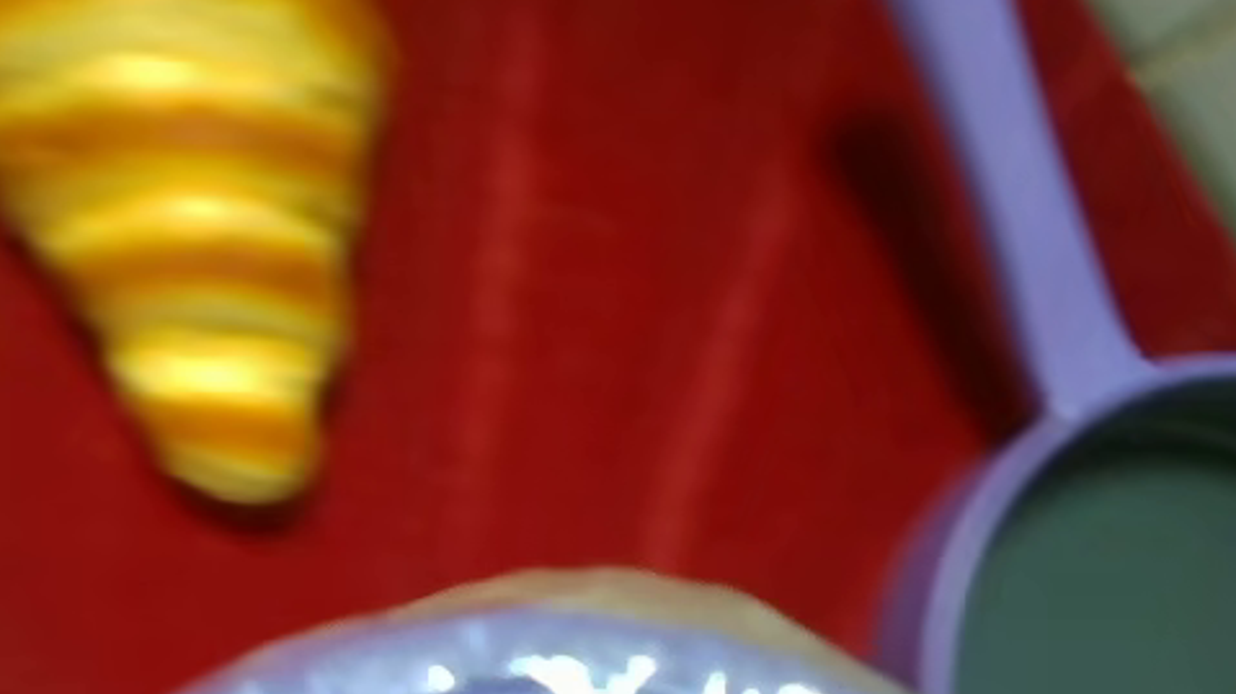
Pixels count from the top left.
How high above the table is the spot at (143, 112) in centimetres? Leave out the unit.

4.1

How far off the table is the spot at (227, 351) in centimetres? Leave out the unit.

2.7

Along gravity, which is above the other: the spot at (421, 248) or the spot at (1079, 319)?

spot at (1079, 319)

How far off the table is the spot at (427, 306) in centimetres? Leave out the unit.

0.0

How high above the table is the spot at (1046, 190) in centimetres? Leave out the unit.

4.2

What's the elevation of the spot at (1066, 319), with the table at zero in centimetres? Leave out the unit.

3.6

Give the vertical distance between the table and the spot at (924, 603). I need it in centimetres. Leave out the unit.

1.5

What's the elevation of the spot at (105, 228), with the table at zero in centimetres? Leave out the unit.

3.0

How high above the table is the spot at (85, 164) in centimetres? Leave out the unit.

3.3

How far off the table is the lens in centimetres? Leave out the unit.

31.6

